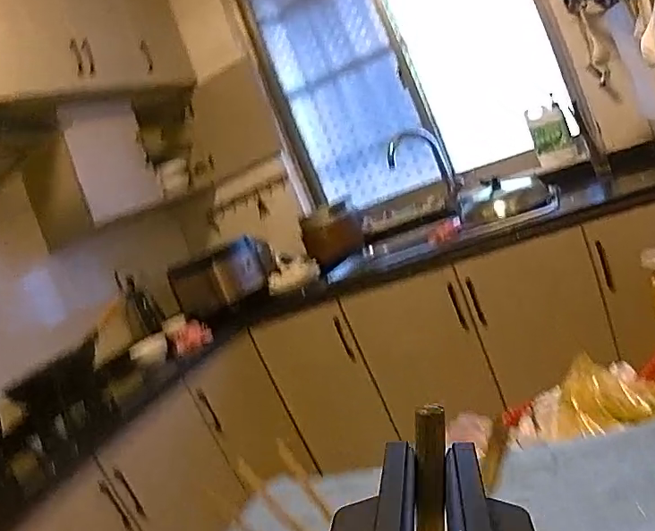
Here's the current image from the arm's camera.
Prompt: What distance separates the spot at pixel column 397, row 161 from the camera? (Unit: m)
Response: 2.110 meters.

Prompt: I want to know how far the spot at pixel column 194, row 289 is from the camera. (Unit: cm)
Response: 180.3 centimeters.

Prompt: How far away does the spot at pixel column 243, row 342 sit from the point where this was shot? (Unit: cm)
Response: 176.2 centimeters.

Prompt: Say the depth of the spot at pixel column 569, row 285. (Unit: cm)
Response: 134.8 centimeters.

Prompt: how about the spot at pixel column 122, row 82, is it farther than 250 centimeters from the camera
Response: No.

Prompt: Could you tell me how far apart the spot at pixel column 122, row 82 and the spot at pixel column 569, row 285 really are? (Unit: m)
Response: 1.616 meters.

